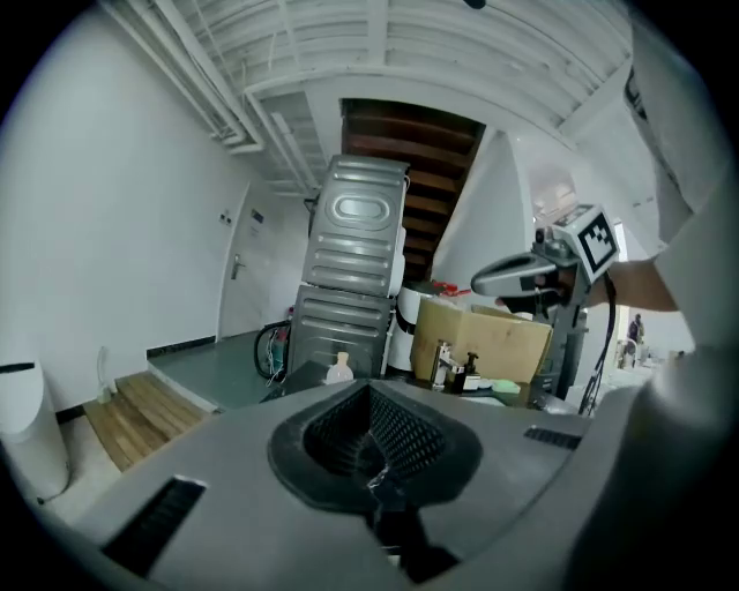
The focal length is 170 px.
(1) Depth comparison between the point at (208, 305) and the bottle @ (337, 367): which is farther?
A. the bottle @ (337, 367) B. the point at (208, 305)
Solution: B
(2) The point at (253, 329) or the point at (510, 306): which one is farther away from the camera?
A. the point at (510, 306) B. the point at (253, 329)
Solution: B
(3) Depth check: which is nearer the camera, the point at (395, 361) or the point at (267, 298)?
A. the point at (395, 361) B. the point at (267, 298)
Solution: A
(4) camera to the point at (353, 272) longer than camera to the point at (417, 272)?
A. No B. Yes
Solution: A
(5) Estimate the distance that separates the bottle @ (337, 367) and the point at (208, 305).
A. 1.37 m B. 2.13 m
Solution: B
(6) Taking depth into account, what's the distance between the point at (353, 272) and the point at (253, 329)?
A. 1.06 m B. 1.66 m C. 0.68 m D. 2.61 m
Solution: D
